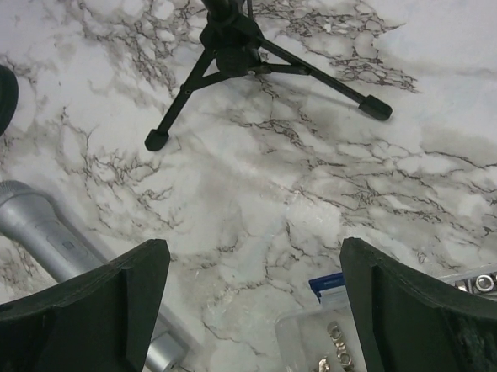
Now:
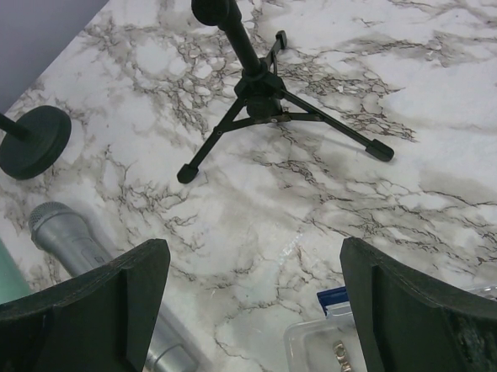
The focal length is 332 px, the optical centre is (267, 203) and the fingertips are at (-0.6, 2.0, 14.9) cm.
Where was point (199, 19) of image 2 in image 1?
out of view
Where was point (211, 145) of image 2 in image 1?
[180, 106]
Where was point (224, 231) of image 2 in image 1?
[203, 204]
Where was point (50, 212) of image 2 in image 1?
[5, 195]
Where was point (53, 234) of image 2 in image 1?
[13, 218]
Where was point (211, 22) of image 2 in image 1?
out of view
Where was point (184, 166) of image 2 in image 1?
[151, 131]
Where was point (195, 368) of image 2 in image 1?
[184, 354]
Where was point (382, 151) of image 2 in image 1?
[377, 109]
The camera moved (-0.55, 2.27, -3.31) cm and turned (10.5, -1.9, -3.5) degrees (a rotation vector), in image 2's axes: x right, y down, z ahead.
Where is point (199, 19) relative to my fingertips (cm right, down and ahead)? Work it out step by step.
In image 1: out of view, so can't triangulate
Estimated depth ≈ 19.5 cm
Right of the camera ≈ -4.0 cm
Down from the camera ≈ -11.0 cm
From the fingertips = (right, down, depth) − fingertips = (-4.0, -11.0, 19.5) − (-0.6, 2.0, 14.9) = (-3.4, -13.0, 4.6) cm
If I closed now, would that point be between the fingertips? no
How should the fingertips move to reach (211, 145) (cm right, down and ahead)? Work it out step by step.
In image 1: (180, 106)
Lens distortion: small
Without the rotation = (180, 106) rotated by (-10.5, 1.9, 3.5) degrees = (199, 165)
Disparity in y = 165 − 145 = 20 px
Pixels from centre = 165 − 203 = -38 px
Depth = (focal length × move down − pixels from centre × move ahead) ÷ disparity = (332 × 2.27 − (-38) × (-3.31)) ÷ 20 = (753.64 − 125.78) ÷ 20 = 627.86 ÷ 20 = 31.4 cm
Right of the camera ≈ -5.4 cm
Down from the camera ≈ -5.6 cm
From the fingertips = (right, down, depth) − fingertips = (-5.4, -5.6, 31.4) − (-0.6, 2.0, 14.9) = (-4.8, -7.6, 16.5) cm
If I closed now, would that point be between the fingertips? no
